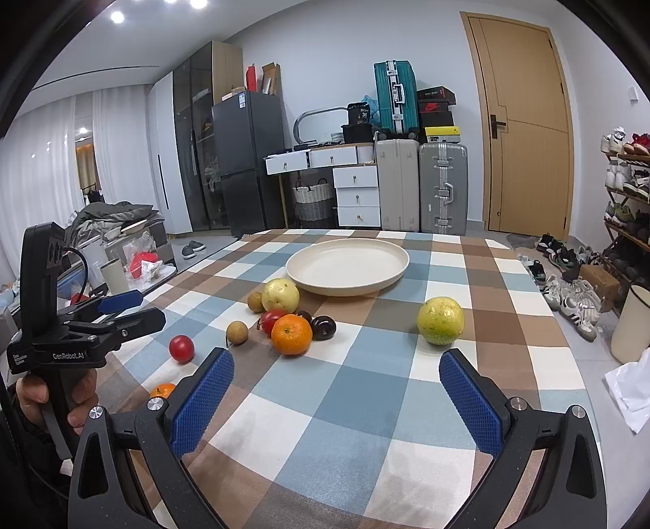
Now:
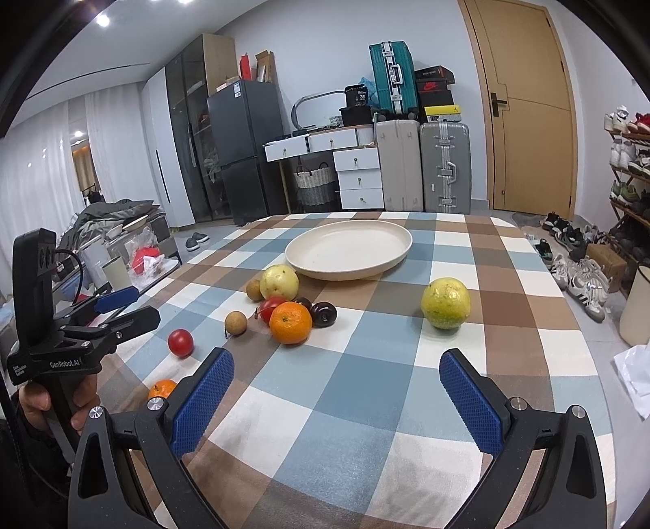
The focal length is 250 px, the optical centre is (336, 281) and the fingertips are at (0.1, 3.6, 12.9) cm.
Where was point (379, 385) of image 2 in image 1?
[376, 395]
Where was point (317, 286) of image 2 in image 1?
[316, 301]
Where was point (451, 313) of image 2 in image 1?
[446, 329]
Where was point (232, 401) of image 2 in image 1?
[233, 406]
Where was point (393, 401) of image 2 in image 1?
[389, 411]
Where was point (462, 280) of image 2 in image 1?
[456, 299]
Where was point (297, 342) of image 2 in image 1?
[298, 353]
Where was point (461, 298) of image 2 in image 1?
[456, 316]
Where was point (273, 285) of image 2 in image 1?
[275, 298]
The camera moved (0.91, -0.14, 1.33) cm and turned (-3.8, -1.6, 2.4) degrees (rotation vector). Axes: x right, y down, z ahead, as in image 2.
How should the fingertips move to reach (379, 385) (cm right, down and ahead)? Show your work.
Same point in image 1: (376, 395)
Lens distortion: too large to triangulate
Depth by eye ≈ 20.4 cm
Right of the camera ≈ 3.7 cm
Down from the camera ≈ 9.1 cm
Offset = (right, down, depth) - fingertips = (3.7, 9.1, 20.4) - (0.1, 3.6, 12.9) = (3.6, 5.5, 7.5) cm
Would closing now pinch that exact spot? no
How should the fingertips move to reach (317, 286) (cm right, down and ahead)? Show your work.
Same point in image 1: (316, 301)
Lens distortion: small
Corrected for the turn = (316, 301) rotated by (3.8, 1.6, -2.4) degrees = (324, 285)
Disparity in x = 324 - 317 = 7 px, too small to triangulate
Depth by eye ≈ 36.2 cm
Right of the camera ≈ -2.9 cm
Down from the camera ≈ 0.7 cm
Offset = (right, down, depth) - fingertips = (-2.9, 0.7, 36.2) - (0.1, 3.6, 12.9) = (-3.0, -2.9, 23.3) cm
Would closing now pinch that exact spot? no
